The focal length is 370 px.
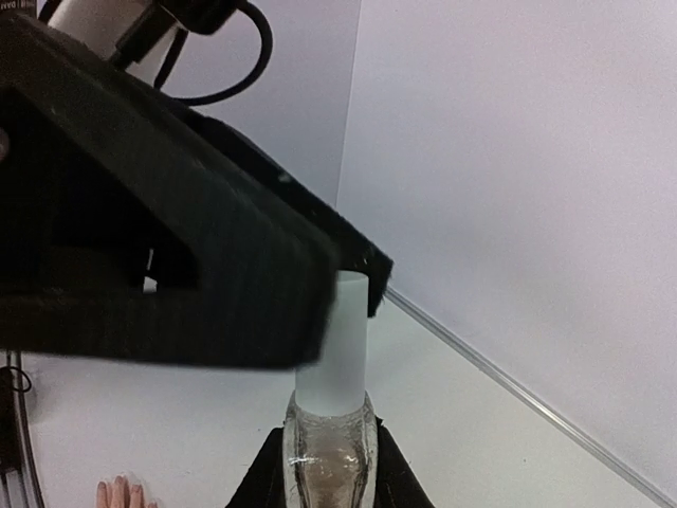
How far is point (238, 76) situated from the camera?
0.590 m

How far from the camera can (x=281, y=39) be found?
0.601 meters

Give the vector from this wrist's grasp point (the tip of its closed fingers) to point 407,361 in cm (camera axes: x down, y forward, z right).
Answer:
(13.4, 51.3, 13.1)

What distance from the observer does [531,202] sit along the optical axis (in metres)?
0.508

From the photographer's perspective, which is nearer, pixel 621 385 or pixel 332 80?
pixel 621 385

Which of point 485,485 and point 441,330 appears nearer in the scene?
point 485,485

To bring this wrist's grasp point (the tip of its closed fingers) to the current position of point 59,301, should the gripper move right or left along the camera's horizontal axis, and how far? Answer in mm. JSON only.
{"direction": "left", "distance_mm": 49}

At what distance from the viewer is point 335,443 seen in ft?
0.230

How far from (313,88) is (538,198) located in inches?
19.16

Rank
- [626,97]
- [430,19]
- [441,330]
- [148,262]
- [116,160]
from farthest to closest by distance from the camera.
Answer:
[441,330]
[430,19]
[626,97]
[148,262]
[116,160]

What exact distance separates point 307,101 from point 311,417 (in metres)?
0.727

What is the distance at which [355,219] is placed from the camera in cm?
84.8

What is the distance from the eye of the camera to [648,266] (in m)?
0.375

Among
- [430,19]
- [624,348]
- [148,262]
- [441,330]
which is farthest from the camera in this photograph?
[441,330]

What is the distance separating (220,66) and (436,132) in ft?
1.320

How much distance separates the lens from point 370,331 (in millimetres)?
662

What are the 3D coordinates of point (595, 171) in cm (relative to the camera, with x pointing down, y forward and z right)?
(-11.8, 41.5, 37.5)

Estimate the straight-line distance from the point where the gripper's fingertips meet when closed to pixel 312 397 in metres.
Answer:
0.029

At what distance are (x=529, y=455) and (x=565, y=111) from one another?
518 mm

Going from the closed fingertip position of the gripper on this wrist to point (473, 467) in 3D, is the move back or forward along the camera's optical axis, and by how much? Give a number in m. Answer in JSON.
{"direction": "forward", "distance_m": 0.340}

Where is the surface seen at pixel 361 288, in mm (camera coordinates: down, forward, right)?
(7, 75, 6)

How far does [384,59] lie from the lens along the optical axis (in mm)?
658

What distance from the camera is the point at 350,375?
0.074 metres

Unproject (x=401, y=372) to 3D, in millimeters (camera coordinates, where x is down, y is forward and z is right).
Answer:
(196, 583, 118)

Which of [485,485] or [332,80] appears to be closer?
[485,485]

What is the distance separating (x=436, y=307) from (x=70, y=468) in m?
0.700

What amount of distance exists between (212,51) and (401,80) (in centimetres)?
35.7
